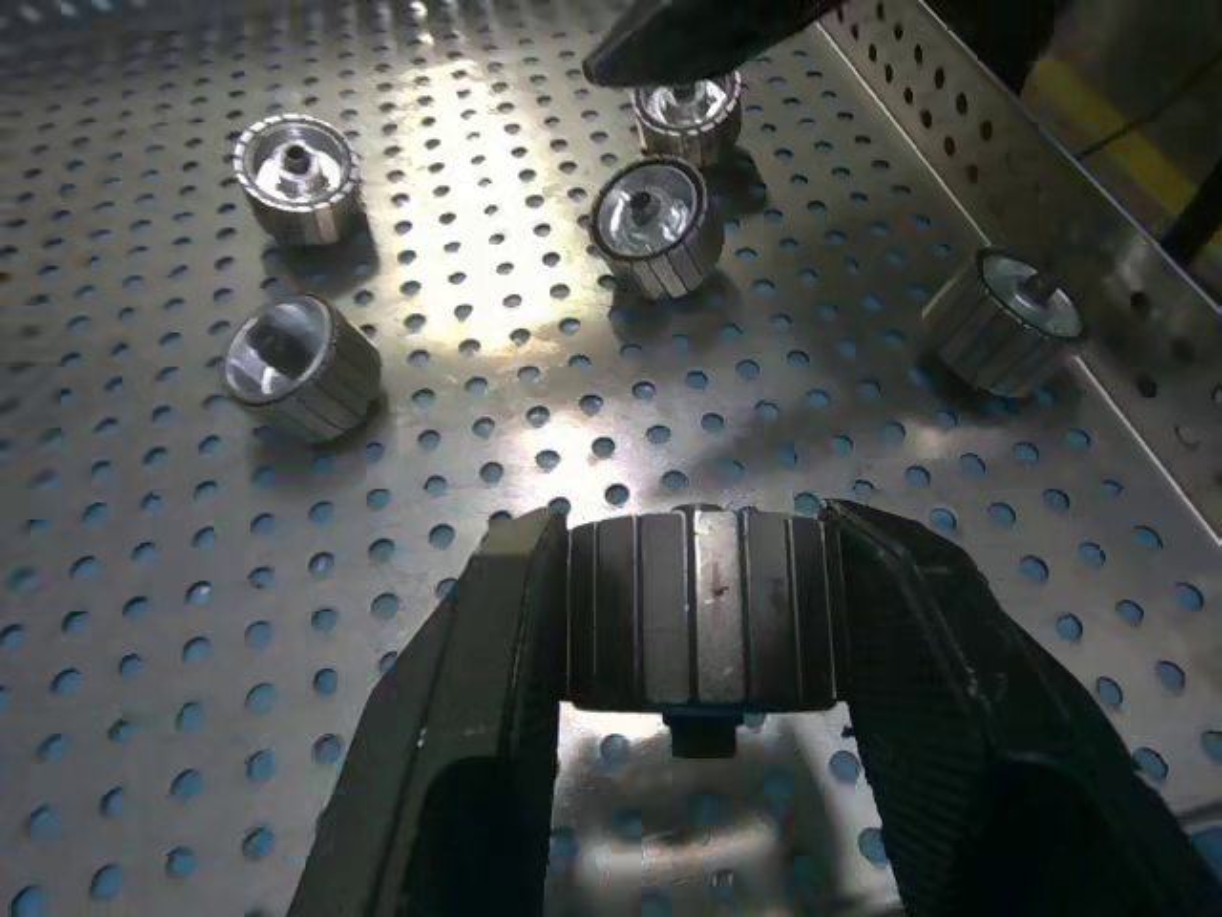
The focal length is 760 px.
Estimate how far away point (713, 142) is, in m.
0.252
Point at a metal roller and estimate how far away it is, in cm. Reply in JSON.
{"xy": [1003, 325], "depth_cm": 18.5}
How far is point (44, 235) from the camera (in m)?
0.274
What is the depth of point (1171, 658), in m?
0.163
